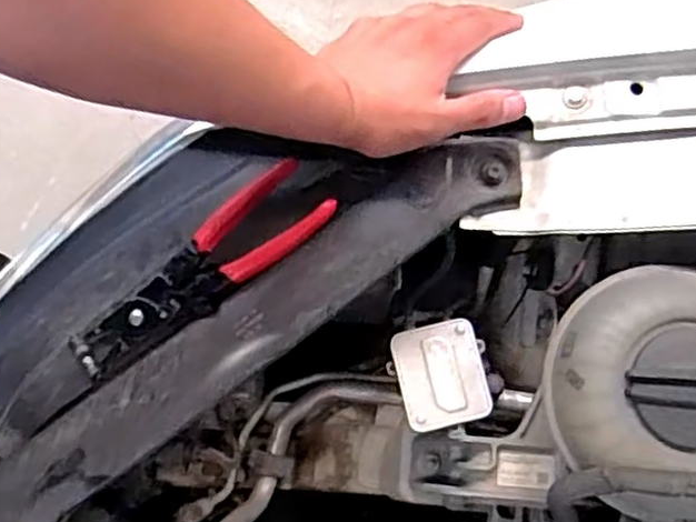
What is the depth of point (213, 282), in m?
0.559
